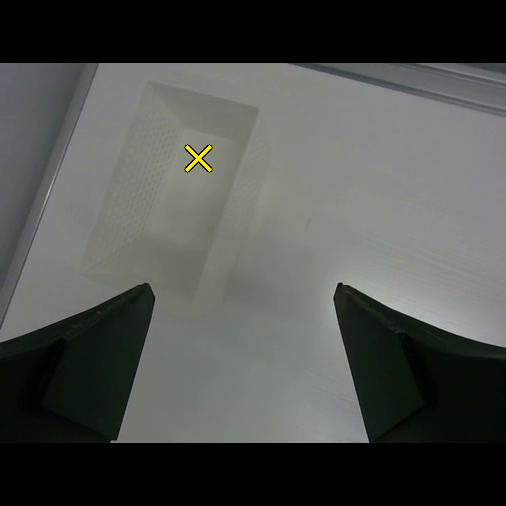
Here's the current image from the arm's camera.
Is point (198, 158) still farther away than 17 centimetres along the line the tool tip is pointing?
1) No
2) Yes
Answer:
2) Yes
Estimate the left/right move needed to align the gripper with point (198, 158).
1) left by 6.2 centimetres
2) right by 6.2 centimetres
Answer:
1) left by 6.2 centimetres
